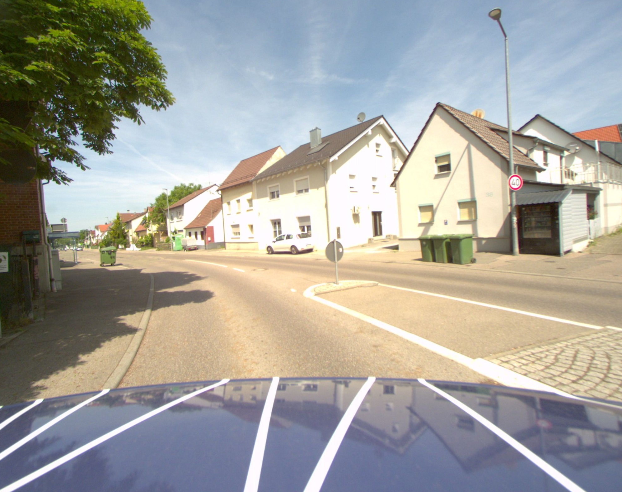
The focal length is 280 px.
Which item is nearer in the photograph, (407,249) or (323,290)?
(323,290)

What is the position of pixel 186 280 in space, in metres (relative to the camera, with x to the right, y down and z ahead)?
(-5.32, 1.45, 11.46)

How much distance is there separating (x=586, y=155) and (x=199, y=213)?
1469 inches

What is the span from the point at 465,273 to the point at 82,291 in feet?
45.0

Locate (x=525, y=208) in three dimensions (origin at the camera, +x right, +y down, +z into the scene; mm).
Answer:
(8142, -1459, 12061)

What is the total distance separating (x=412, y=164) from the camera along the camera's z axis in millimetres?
15426

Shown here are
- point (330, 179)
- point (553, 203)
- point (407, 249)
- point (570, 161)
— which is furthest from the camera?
point (570, 161)

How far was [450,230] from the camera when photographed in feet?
47.3

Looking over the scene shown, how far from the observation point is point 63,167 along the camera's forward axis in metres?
4.69

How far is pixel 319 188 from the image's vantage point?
19391 mm

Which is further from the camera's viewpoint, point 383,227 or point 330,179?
point 383,227

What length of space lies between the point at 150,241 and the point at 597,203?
5302 cm

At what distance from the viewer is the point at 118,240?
57.8 meters

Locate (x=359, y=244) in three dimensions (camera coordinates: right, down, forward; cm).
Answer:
(325, -16, 2086)

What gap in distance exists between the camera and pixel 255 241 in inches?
995

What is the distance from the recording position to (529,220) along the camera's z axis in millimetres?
11817

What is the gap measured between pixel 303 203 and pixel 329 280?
11684mm

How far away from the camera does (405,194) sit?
624 inches

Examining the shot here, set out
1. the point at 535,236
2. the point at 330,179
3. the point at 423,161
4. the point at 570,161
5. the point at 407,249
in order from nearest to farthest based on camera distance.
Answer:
1. the point at 535,236
2. the point at 423,161
3. the point at 407,249
4. the point at 330,179
5. the point at 570,161

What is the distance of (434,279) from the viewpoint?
371 inches

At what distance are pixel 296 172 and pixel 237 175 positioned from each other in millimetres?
10304

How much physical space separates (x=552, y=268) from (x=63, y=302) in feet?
47.6

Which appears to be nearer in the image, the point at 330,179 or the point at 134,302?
the point at 134,302
